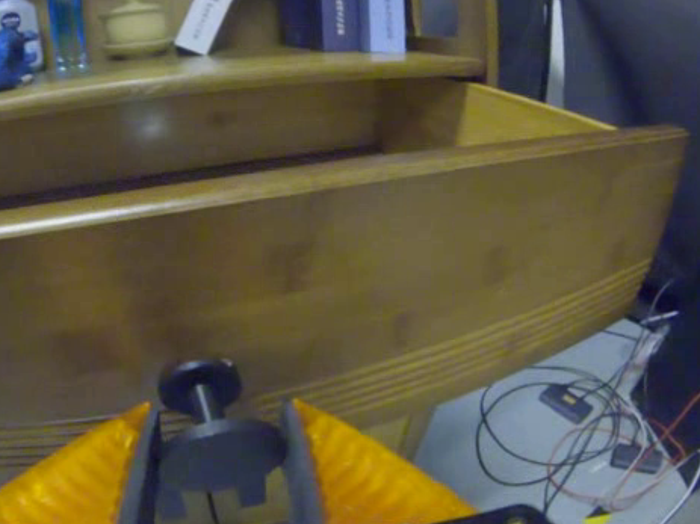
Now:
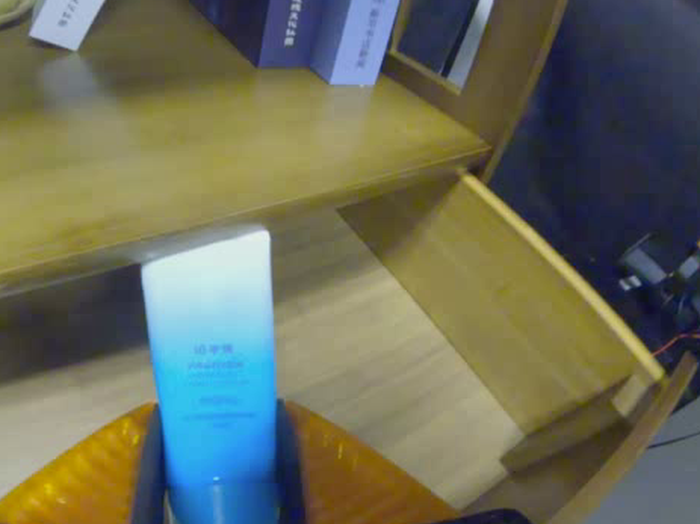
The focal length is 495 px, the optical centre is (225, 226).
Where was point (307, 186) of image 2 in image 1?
[343, 68]
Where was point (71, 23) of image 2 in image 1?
[201, 36]
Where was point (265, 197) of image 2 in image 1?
[315, 69]
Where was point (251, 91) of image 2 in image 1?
[319, 60]
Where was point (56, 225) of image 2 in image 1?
[194, 78]
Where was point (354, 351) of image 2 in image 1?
hidden
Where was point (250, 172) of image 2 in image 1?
[308, 67]
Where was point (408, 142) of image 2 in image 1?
[419, 61]
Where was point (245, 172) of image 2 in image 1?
[306, 67]
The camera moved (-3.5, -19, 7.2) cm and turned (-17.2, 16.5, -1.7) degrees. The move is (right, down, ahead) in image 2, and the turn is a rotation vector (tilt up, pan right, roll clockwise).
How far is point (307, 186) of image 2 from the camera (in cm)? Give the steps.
Same point in image 1: (343, 68)
Lens distortion: too large to triangulate
Estimated depth ≈ 19.9 cm
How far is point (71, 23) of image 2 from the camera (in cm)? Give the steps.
Same point in image 1: (201, 36)
Lens distortion: too large to triangulate
Estimated depth ≈ 26.8 cm
